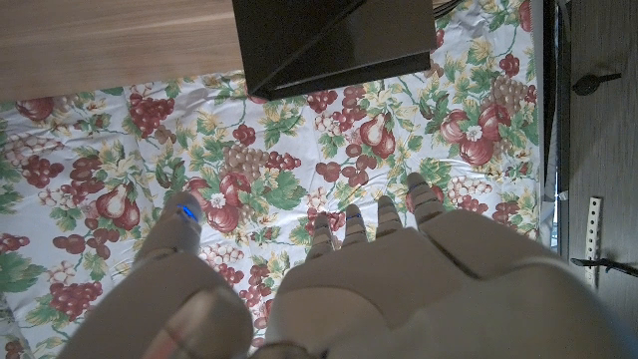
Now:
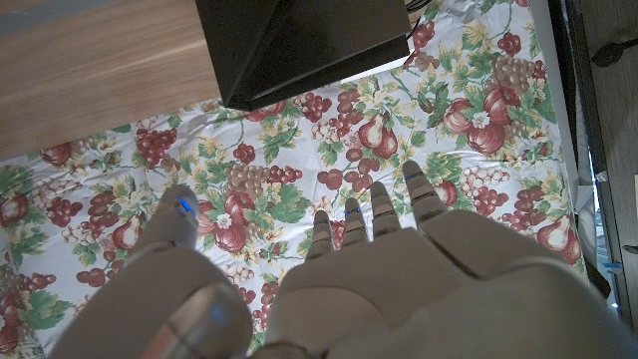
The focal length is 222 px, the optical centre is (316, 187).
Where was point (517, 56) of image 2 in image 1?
[515, 78]
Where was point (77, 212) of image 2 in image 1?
[57, 174]
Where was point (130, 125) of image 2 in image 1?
[122, 88]
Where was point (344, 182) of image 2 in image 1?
[341, 176]
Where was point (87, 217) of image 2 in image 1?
[68, 181]
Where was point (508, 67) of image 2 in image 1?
[505, 87]
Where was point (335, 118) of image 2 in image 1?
[339, 111]
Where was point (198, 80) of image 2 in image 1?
[205, 53]
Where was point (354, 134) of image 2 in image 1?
[356, 130]
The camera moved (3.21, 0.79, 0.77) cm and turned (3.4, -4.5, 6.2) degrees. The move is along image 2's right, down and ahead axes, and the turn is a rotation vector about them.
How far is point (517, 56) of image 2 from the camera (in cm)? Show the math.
Same point in image 1: (515, 78)
Lens distortion: small, but non-square pixels can throw off triangulation
Estimated depth ≈ 44.1 cm
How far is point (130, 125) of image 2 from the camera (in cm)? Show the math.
Same point in image 1: (122, 88)
Lens distortion: small, but non-square pixels can throw off triangulation
Estimated depth ≈ 48.2 cm
